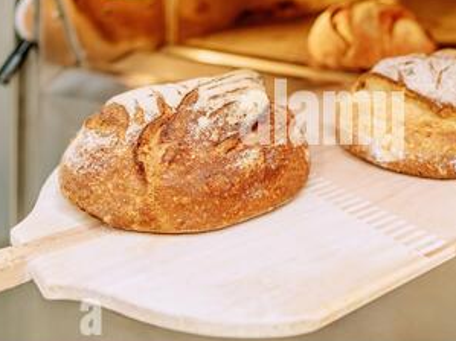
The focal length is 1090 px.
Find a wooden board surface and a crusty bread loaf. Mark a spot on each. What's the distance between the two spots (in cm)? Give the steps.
Wooden board surface: at (296, 247), depth ≈ 106.7 cm
Crusty bread loaf: at (185, 157), depth ≈ 110.2 cm
Difference in the image plane ≈ 14.3 cm
Depth difference = 110.2 - 106.7 = 3.5 cm
Total distance = √(difference in the image plane² + depth difference²) = √(14.3² + 3.5²) = 14.7 cm
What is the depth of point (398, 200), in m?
1.181
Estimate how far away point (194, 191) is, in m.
1.088
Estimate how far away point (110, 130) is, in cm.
113.2
